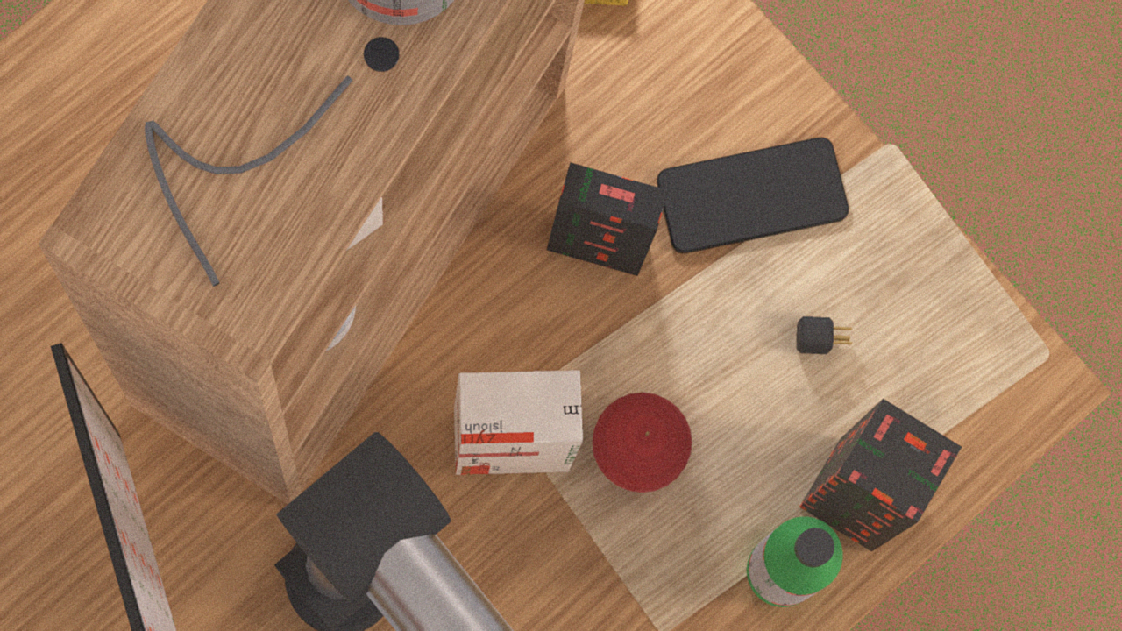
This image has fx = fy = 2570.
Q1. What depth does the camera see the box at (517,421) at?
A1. 2.04 m

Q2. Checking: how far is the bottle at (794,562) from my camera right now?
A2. 2.04 m

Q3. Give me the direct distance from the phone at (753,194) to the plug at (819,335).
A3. 0.14 m

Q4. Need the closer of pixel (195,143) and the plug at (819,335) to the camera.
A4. pixel (195,143)

